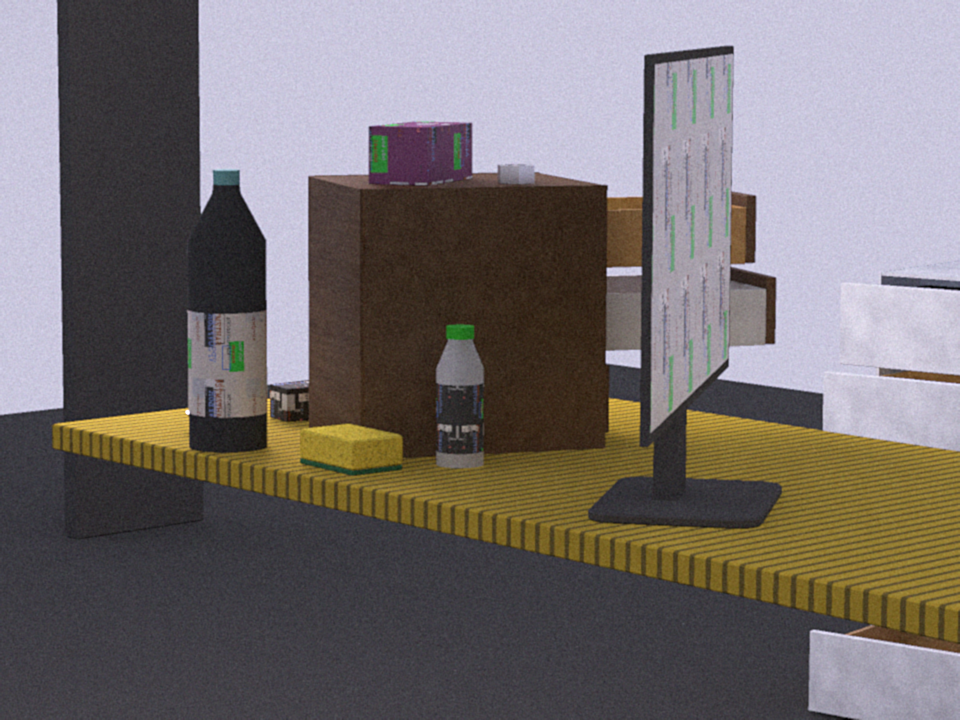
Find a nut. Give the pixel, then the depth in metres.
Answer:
(515, 173), 3.086 metres

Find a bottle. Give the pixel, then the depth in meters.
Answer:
(227, 324), 3.052 meters

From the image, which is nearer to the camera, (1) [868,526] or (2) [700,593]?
(1) [868,526]

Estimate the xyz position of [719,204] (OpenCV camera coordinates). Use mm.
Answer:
(250, -162, 2889)

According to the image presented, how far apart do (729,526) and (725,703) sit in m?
2.211

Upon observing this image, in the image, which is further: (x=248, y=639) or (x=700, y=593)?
(x=700, y=593)

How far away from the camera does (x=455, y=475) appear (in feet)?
9.615

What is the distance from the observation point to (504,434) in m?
3.073

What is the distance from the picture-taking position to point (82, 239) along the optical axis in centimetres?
615.8

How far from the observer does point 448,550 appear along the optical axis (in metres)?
6.126

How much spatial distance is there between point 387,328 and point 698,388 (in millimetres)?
404

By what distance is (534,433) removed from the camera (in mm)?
3083

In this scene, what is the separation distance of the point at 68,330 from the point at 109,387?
166mm

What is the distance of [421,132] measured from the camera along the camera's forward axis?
3049 mm

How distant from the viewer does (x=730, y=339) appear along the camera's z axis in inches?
124.58

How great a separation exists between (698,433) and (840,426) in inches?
58.35

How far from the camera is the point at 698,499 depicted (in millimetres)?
2738

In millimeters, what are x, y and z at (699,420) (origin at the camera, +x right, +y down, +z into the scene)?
(263, 73, 3324)

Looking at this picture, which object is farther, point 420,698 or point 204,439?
point 420,698
